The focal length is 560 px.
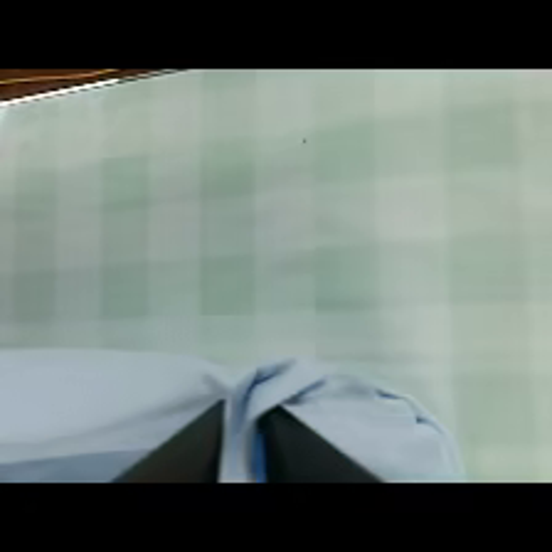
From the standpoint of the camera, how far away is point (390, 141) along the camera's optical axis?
357mm

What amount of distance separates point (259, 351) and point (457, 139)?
0.18m

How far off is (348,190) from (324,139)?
1.57 inches

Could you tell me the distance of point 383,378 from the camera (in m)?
0.34

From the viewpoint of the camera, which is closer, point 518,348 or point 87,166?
point 518,348

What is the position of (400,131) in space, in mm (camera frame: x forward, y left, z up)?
(356, -101, 110)

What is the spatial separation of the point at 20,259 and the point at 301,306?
233 millimetres

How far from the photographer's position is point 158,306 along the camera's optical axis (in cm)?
40.2

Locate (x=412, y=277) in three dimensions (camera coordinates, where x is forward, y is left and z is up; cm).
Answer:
(34.4, -10.5, 1.8)

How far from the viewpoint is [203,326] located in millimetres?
389

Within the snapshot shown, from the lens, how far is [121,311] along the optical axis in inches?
16.26

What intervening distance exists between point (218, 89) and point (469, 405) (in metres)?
0.27

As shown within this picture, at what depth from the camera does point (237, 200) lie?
0.39 meters

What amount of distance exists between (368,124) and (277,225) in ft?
0.28

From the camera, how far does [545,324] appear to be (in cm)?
31.6

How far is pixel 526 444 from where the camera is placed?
0.31 meters

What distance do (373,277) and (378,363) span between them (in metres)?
0.05

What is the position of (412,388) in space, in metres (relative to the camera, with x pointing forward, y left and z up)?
(0.336, -0.103, -0.048)

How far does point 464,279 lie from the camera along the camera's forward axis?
13.11 inches
